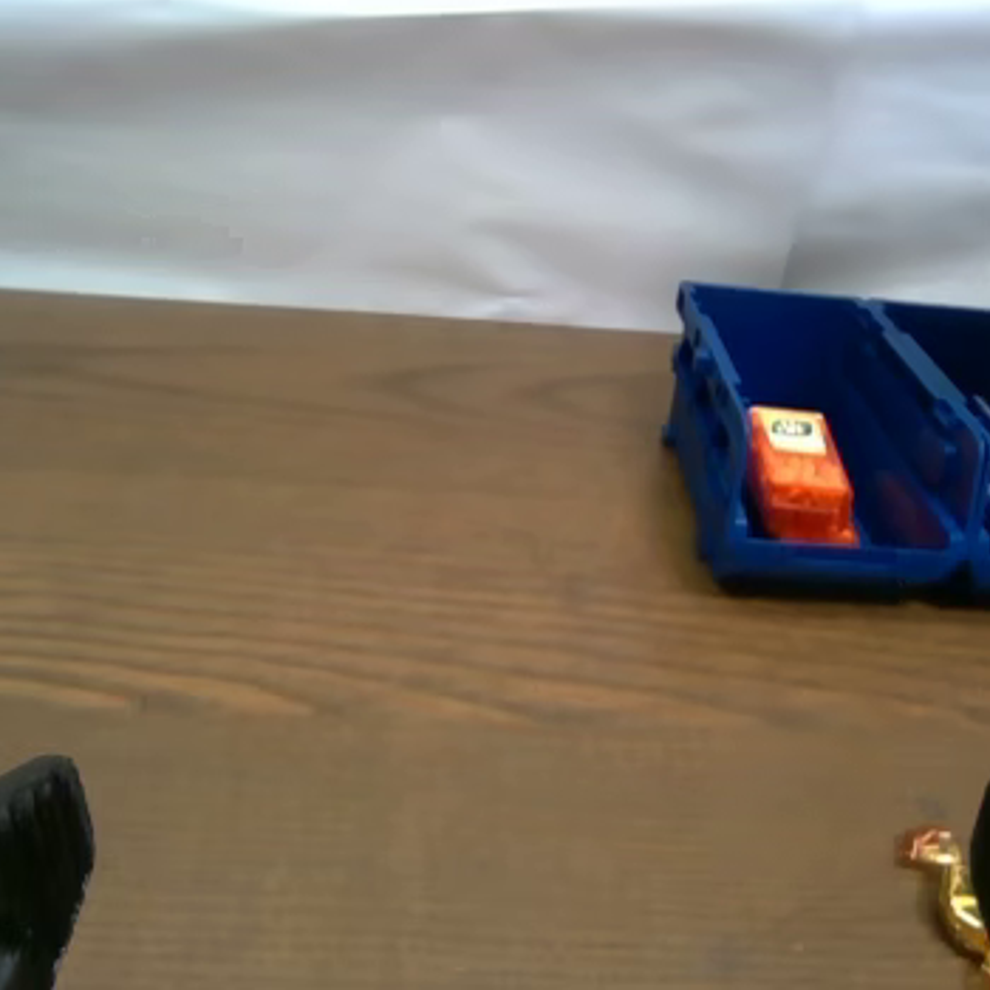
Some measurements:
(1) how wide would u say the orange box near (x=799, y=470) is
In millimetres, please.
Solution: I'd say 42 millimetres.
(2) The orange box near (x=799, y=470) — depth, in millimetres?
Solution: It's roughly 397 millimetres from the lens.
